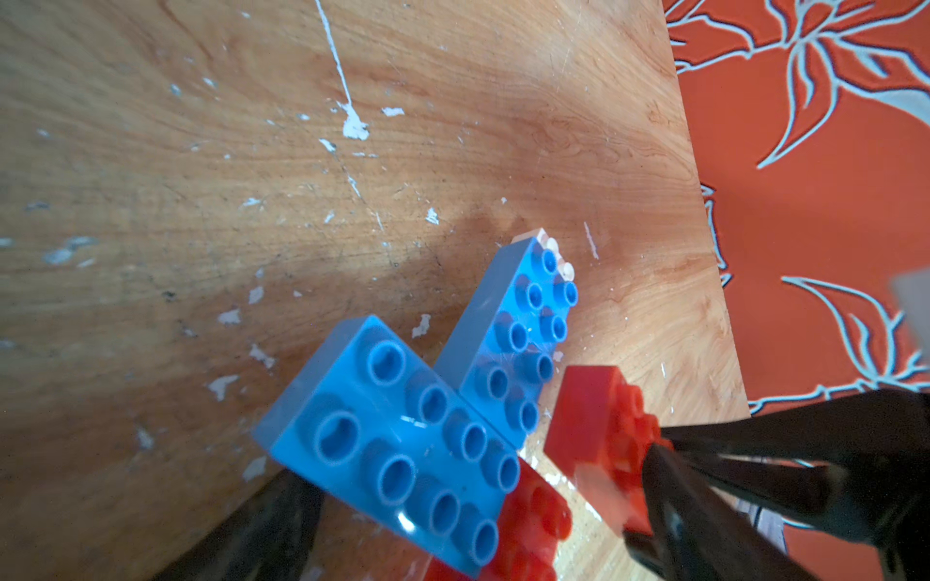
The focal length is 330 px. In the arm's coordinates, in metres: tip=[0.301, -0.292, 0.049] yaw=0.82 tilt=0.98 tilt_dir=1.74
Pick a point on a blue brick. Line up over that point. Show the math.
Blue brick: pixel (369, 426)
Going straight down, the gripper lands at: (470, 465)
Gap right in the image ≈ -0.036 m
Gap up in the image ≈ 0.014 m
Image right, in the arm's axes = (cos(yaw), sin(yaw)) = (cos(0.82), sin(0.82)) = (0.682, 0.731)
Image up, in the arm's axes = (-sin(yaw), cos(yaw)) = (-0.731, 0.682)
Move = gap right · image right + gap up · image up = -0.036 · (0.682, 0.731) + 0.014 · (-0.731, 0.682) = (-0.035, -0.017) m
Target = tip + move = (0.301, -0.292) + (-0.035, -0.017) = (0.266, -0.309) m
Length of the move = √((-0.035)² + (-0.017)²) = 0.039 m
Lined up to begin with (within 0.02 m)? 0.039 ≥ 0.02, so no
